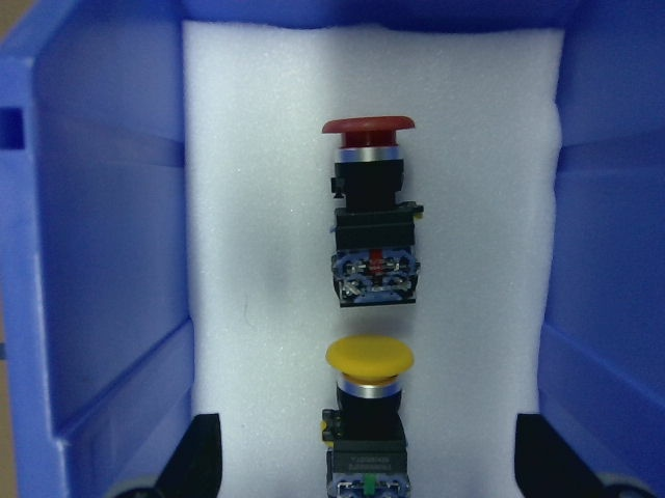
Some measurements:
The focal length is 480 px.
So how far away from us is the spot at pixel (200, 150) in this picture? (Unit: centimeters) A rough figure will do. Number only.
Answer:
22
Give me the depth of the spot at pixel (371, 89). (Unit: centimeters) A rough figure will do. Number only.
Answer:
22
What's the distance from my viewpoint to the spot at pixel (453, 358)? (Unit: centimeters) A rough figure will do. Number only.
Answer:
23
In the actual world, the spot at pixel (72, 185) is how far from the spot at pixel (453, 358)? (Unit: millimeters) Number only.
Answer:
179
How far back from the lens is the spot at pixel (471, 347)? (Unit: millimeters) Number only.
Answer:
232
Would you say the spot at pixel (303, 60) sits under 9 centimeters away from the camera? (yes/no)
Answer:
No
